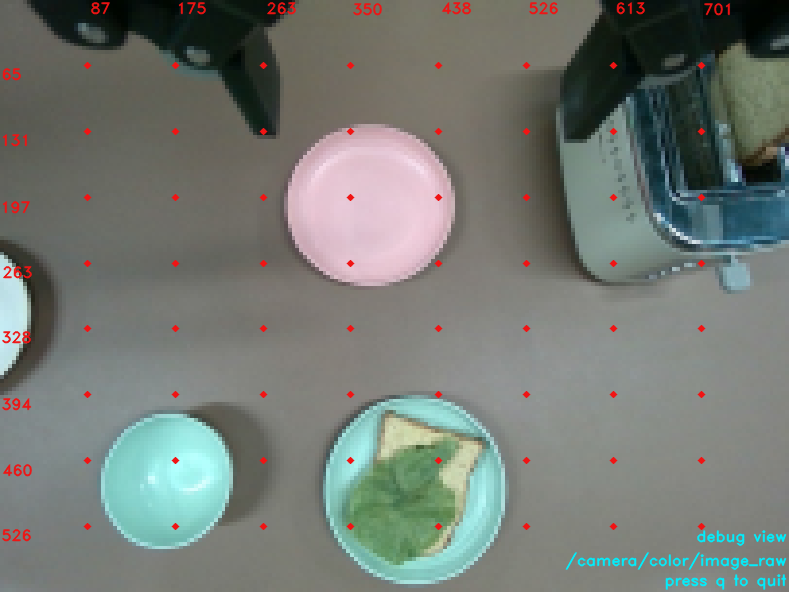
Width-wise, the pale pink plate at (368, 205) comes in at 202 mm.
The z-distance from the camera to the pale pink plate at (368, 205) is 586 mm.
